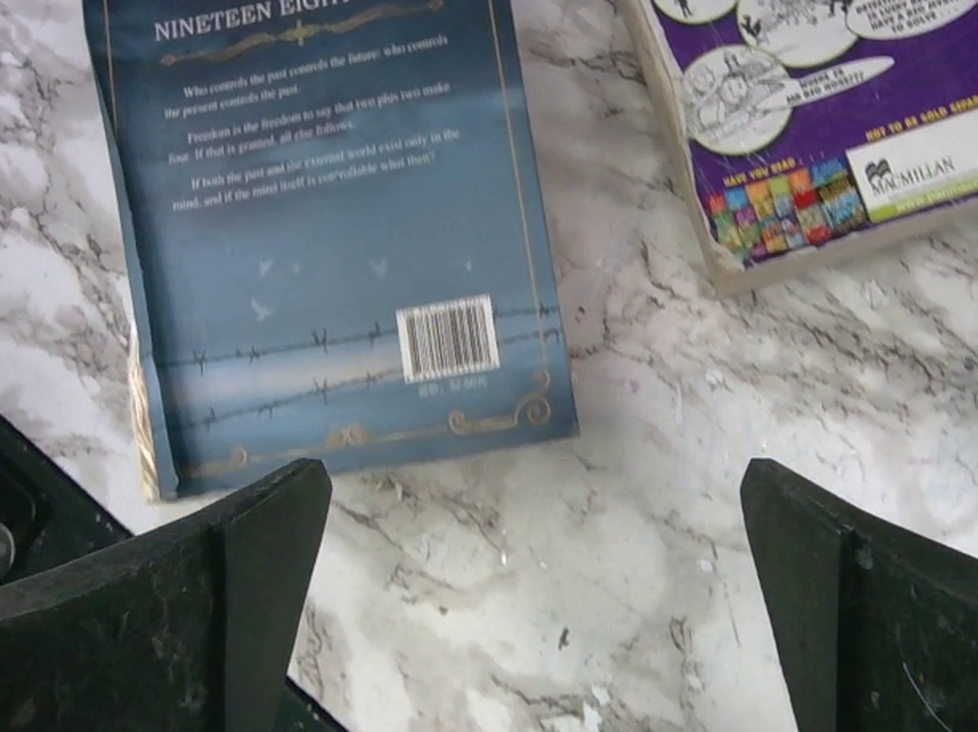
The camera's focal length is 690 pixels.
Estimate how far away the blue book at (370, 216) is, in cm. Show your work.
Actual span ≈ 13.8 cm
Opposite edges: (125, 251), (541, 193)
Span in pixels = √((541 − 125)² + (251 − 193)²) = 420 px
Distance = focal length × actual span ÷ span in pixels = 690 × 13.8 ÷ 420 = 22.7 cm
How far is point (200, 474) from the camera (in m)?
0.217
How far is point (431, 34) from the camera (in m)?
0.229
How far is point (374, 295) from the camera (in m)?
0.221
